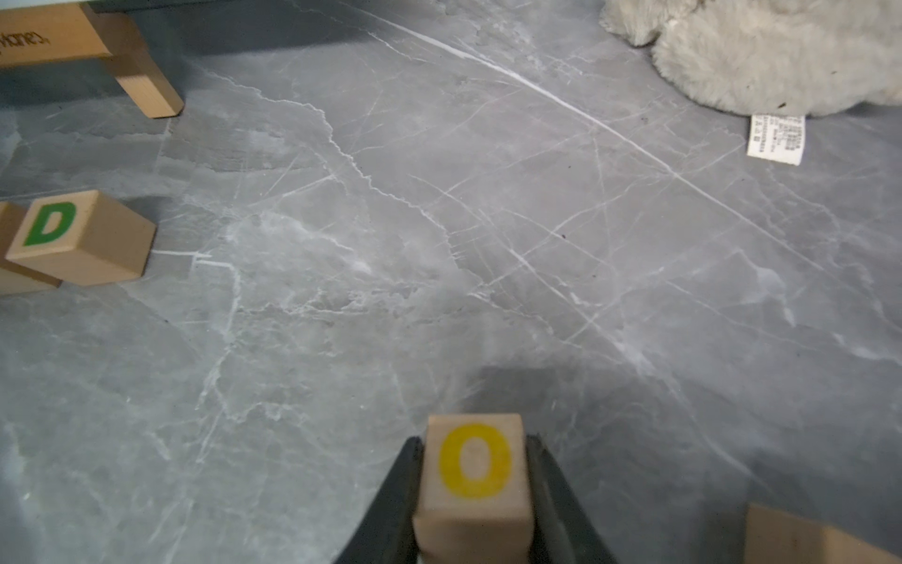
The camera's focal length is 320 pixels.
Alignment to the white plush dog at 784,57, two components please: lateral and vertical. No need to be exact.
right: 15 cm / up: 11 cm
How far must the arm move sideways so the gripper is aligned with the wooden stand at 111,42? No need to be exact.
left: 18 cm
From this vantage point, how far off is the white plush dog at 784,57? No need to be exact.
14 cm
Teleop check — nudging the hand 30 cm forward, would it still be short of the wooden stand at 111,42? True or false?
false
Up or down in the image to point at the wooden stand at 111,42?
up
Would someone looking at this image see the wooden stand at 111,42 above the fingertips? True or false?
true
